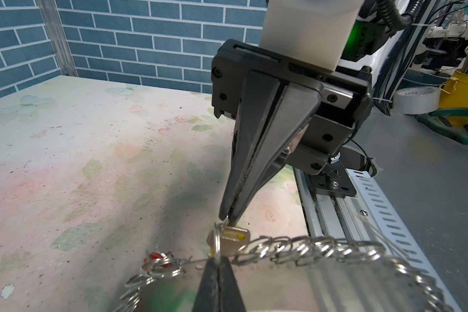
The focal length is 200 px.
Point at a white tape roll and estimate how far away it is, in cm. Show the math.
Position in the image: (414, 100)
Edges: (416, 87), (416, 114)
Size in pixels = 114 - 87 = 27 px
True size: about 7.4 cm
Distance from the camera = focal length * true size / size in pixels = 200 * 7.4 / 27 = 54.8 cm
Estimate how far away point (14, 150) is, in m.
0.353
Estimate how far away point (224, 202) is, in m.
0.105
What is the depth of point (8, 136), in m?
0.383
